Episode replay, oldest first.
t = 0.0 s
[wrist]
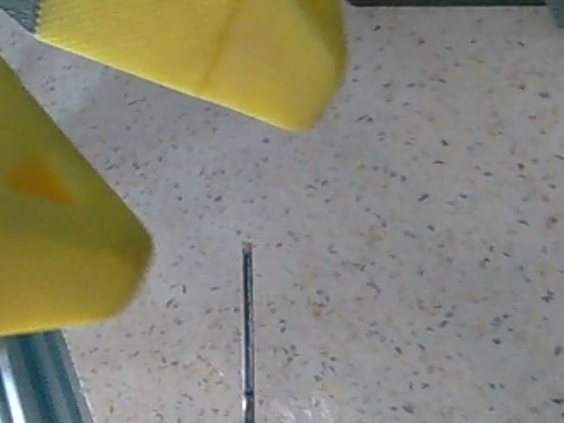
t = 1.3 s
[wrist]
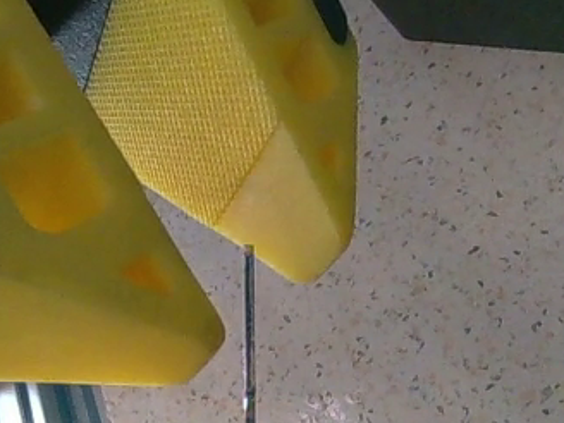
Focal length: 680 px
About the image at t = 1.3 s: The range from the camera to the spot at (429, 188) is 26.4 centimetres.
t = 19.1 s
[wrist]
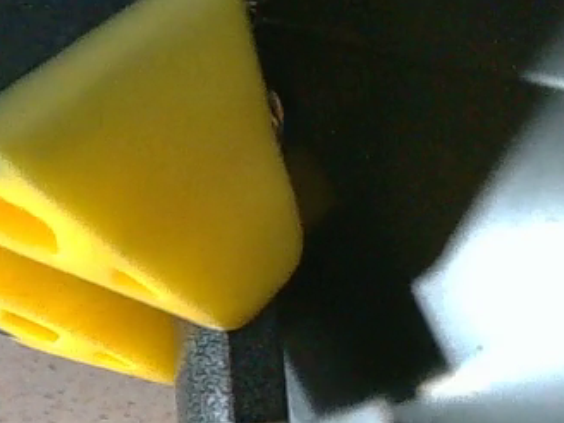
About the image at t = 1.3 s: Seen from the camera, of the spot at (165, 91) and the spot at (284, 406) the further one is the spot at (284, 406).
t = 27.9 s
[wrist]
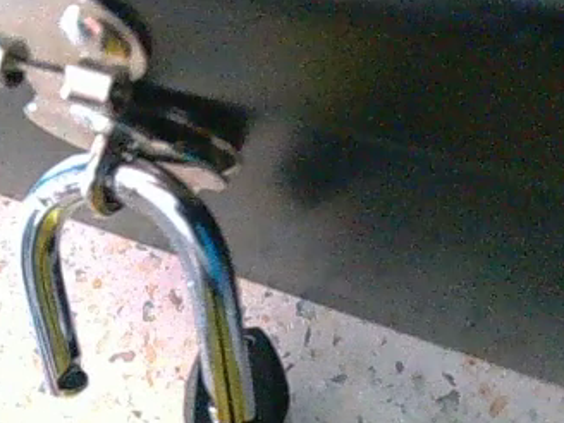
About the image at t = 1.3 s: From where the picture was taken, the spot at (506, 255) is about 23.6 centimetres away.
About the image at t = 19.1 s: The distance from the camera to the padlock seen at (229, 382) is 7.7 centimetres.
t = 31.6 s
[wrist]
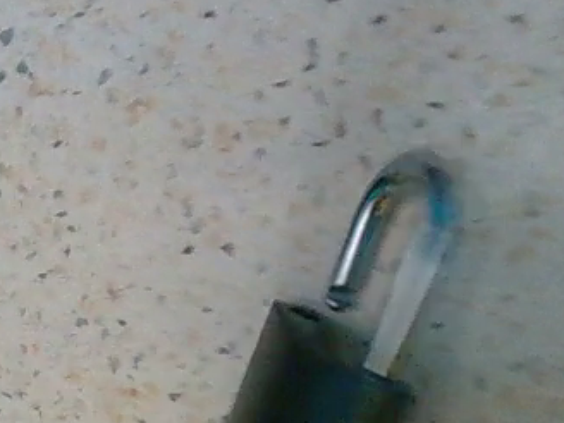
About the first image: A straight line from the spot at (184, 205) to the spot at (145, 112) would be 7.2 centimetres long.
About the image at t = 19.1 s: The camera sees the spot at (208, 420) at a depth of 8.0 centimetres.
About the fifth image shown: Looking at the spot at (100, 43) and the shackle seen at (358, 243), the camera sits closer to the shackle seen at (358, 243).
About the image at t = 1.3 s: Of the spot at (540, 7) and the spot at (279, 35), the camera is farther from the spot at (540, 7).
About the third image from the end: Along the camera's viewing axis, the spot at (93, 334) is 9.9 centimetres out.
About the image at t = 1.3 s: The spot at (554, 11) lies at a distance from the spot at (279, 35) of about 15.4 centimetres.
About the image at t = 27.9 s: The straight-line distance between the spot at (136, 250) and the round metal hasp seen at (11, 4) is 7.5 centimetres.
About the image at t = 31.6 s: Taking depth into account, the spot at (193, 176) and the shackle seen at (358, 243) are 3.4 centimetres apart.
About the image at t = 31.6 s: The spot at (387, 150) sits 11.3 centimetres from the camera.
